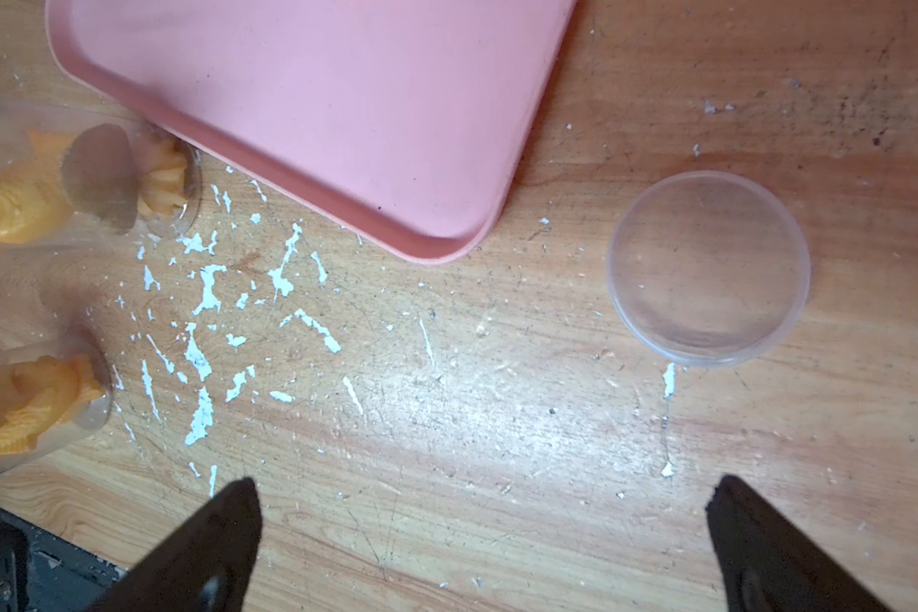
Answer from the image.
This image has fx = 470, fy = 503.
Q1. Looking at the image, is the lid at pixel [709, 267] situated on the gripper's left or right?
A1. Right.

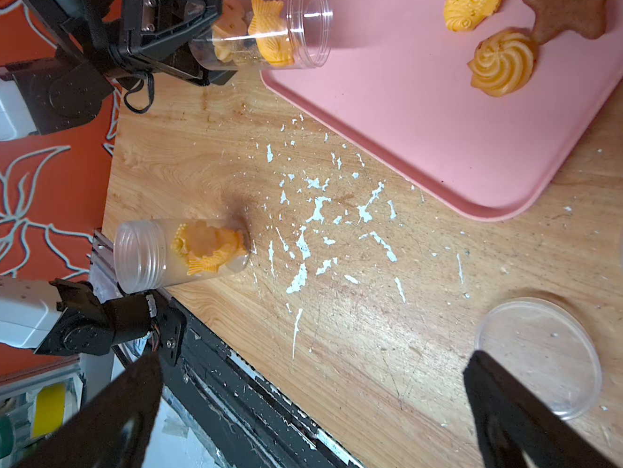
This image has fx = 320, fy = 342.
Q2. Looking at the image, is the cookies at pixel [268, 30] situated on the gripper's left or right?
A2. Left.

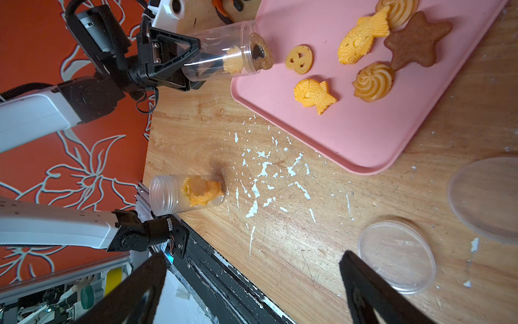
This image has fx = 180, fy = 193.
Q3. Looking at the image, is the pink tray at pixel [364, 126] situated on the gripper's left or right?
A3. Right.

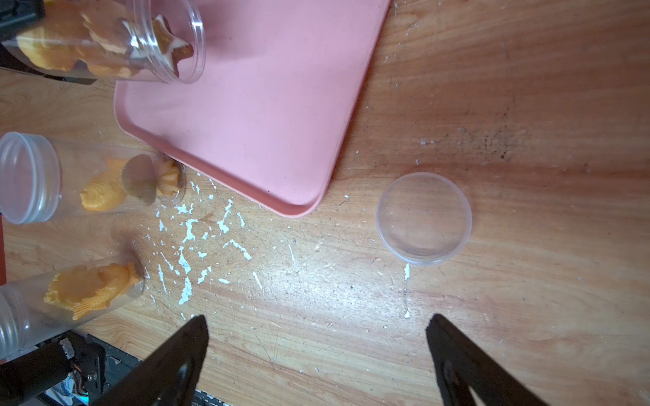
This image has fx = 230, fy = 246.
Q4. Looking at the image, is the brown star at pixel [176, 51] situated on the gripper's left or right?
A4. Left.

